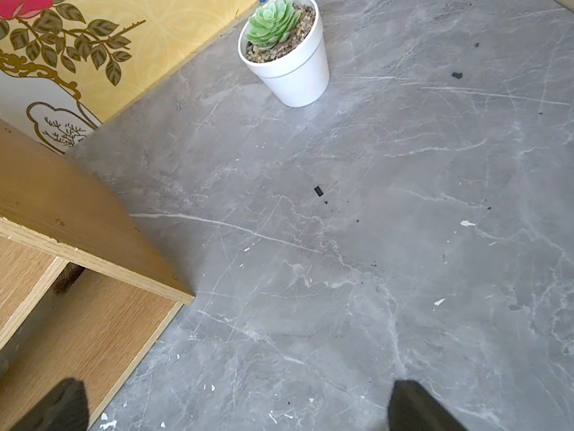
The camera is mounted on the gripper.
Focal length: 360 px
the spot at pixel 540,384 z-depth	29 centimeters.
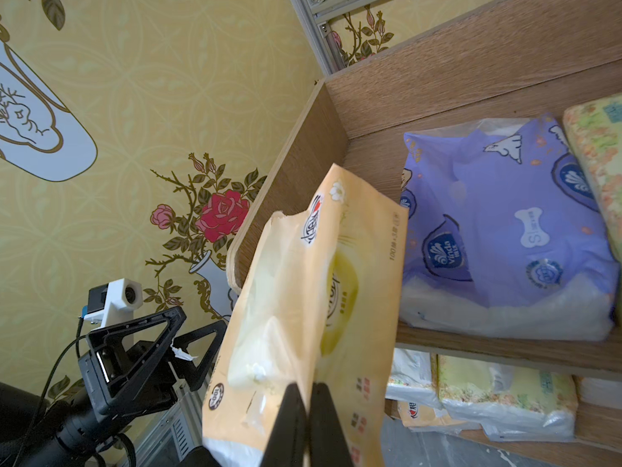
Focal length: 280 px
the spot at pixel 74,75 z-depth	44 centimeters.
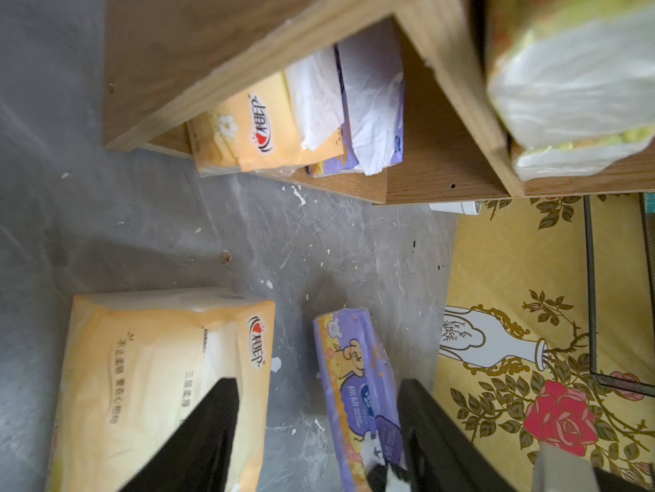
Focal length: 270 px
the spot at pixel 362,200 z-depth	34 centimeters.
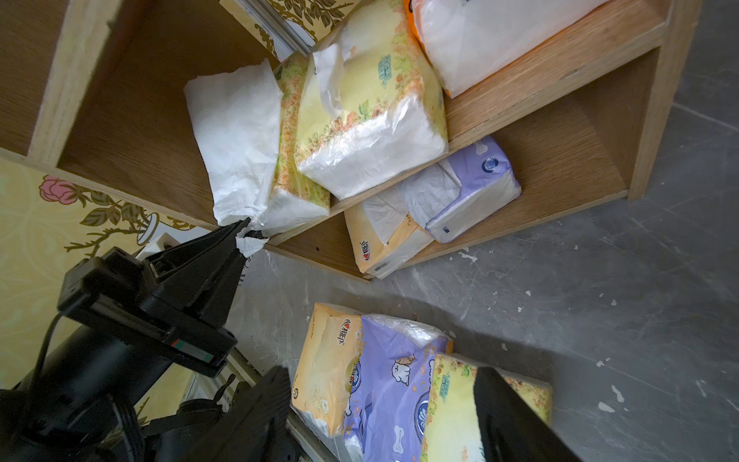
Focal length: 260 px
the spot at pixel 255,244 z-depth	22 centimeters.
